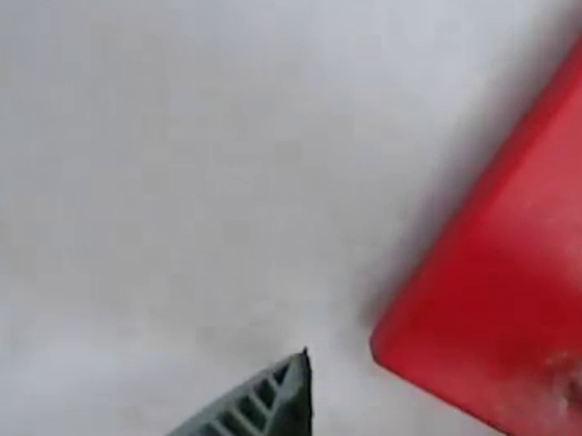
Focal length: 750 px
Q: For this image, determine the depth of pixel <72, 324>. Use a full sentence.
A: Pixel <72, 324> sits 5.3 in from the camera.
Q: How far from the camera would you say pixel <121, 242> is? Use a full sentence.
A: Measured from the camera, pixel <121, 242> is 5.1 in away.
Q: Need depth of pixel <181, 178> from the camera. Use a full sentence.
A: From where the picture was taken, pixel <181, 178> is about 4.9 in away.
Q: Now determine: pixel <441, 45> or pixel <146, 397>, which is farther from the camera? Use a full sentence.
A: Seen from the camera, of pixel <441, 45> and pixel <146, 397> the further one is pixel <146, 397>.
